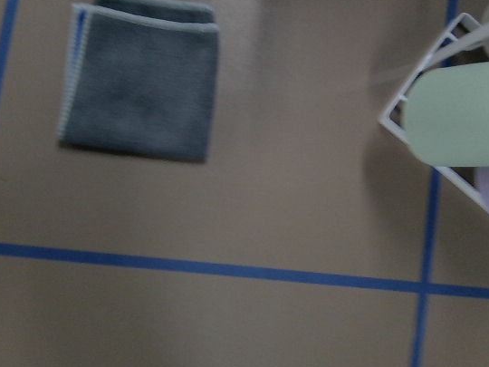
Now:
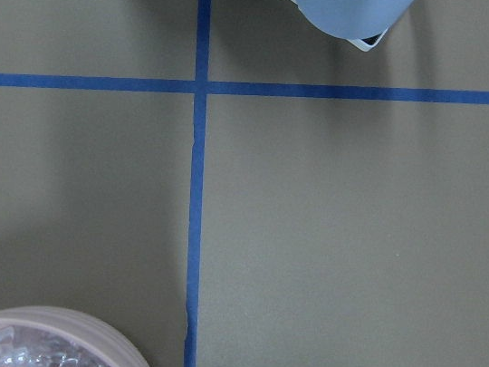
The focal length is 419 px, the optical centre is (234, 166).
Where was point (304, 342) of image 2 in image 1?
out of view
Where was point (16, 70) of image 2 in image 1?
[270, 265]
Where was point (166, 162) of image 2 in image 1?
[395, 355]
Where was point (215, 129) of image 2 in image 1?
[438, 326]
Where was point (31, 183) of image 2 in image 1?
out of view
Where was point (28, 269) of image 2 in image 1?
out of view
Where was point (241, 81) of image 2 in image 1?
[460, 285]
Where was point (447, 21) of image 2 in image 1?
out of view
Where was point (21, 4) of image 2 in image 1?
[279, 207]
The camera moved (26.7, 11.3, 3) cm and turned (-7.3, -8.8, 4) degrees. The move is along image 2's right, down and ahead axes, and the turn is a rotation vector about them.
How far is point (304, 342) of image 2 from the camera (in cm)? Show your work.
Same point in image 1: out of view, so can't triangulate
Depth: about 34.0 cm
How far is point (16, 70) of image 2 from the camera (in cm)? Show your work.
Same point in image 1: (270, 265)
Lens distortion: small
With the camera's turn undone = (270, 265) rotated by (7.3, 8.8, -4) degrees = (340, 207)
Parallax in x = 340 - 16 = 324 px
Pixels from centre = 340 - 234 = 106 px
Depth = (focal length * move right - pixels from centre * move ahead) / parallax = (419 * 26.7 - 106 * 3) / 324 = (11187.3 - 318) / 324 = 10869.3 / 324 = 33.5 cm
